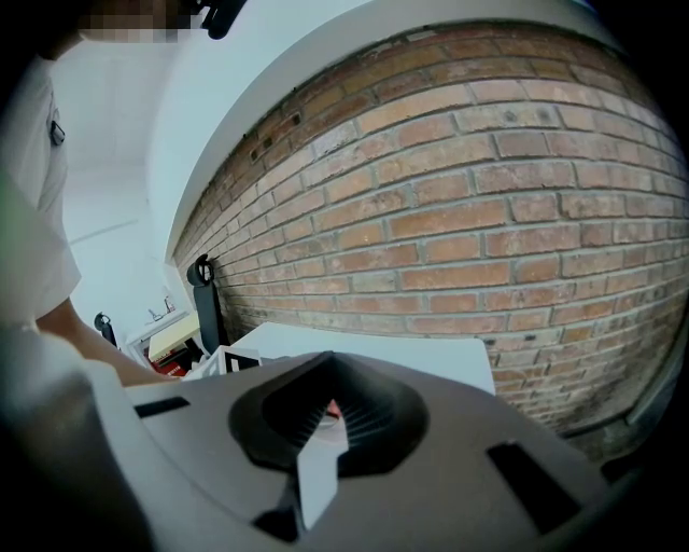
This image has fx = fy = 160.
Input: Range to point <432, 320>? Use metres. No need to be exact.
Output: 0.35 metres
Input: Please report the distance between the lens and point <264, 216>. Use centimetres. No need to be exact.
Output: 49 centimetres
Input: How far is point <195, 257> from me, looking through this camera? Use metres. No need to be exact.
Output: 1.00 metres
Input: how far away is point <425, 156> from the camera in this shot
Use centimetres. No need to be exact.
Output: 24 centimetres
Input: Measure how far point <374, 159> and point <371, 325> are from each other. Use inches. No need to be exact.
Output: 16 inches
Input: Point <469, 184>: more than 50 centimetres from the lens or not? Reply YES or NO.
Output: NO
